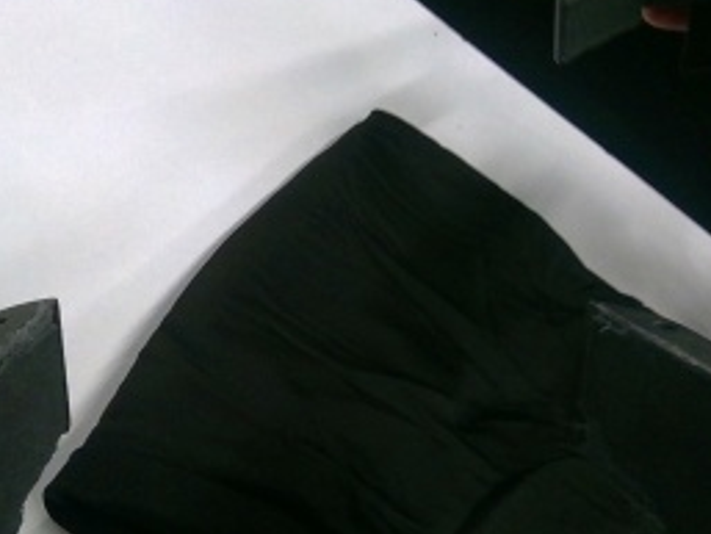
So how far away from us is point 452,449 in this picture? No need to be exact. Reply in plain English.
Answer:
The camera is 177 mm from point 452,449.
Can you tell if the cloth at 399,374 is closer to the camera than point 76,358?
Answer:
No
What's the distance between point 4,51 and the cloth at 399,374? No need to be exact. Reply in plain English.
Answer:
Straight line: 167 mm.
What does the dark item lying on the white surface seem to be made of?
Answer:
It seems to be made of a soft, thin fabric.
Find the real distance, not the image one, between point 76,358 and point 311,355. No need to be exact. Reply in plain English.
Answer:
They're about 63 mm apart.
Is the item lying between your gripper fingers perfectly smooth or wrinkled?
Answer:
It is wrinkled, with several soft creases across it.
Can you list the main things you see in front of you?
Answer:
Black cloth, white surface, dark gripper fingers
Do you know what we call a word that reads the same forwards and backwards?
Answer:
A palindrome
